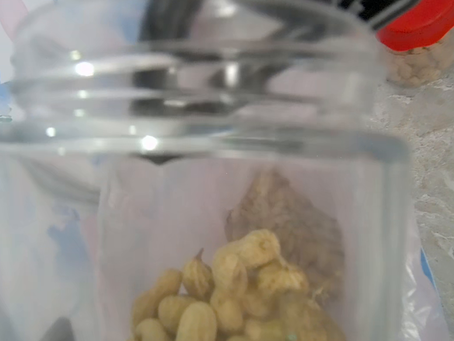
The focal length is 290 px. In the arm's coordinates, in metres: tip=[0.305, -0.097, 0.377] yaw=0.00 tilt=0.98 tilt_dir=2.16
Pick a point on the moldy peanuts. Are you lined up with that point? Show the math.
Moldy peanuts: at (226, 329)
Spot straight below the gripper: (185, 331)
Offset right in the image ≈ 0.017 m
Offset up in the image ≈ 0.003 m
Image right, in the arm's axes = (cos(yaw), sin(yaw)) = (cos(0.00), sin(0.00)) = (1.000, 0.000)
Image up, in the arm's axes = (-sin(yaw), cos(yaw)) = (0.000, 1.000)
Move = offset right × image right + offset up × image up = 0.017 × (1.000, 0.000) + 0.003 × (0.000, 1.000) = (0.017, 0.003) m
New position = tip + move = (0.305, -0.097) + (0.017, 0.003) = (0.322, -0.094) m
Distance to move = √(0.017² + 0.003²) = 0.017 m
Lined up (within 0.02 m)? 0.017 < 0.02, so yes
